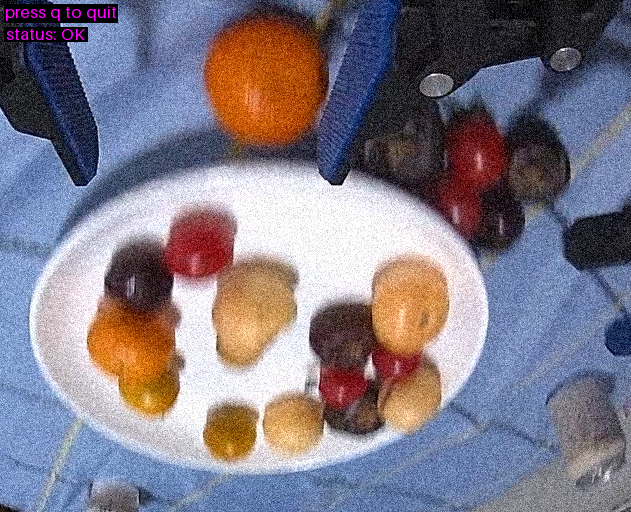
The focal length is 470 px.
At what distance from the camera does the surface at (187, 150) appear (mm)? Somewhere near 197mm.
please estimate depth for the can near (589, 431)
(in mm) About 335mm from the camera.
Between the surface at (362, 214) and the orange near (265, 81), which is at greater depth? The surface at (362, 214) is the farther one.
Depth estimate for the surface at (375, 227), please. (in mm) Depth: 230mm.
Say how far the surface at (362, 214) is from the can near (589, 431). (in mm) Somewhere around 296mm.
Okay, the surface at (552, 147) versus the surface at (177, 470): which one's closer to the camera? The surface at (552, 147), it seems.
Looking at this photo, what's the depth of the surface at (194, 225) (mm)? I'd estimate 196mm.
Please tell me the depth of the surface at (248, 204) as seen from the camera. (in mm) About 210mm.
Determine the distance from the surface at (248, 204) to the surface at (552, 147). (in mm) It comes to 146mm.
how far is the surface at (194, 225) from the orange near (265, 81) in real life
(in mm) Looks like 76mm.
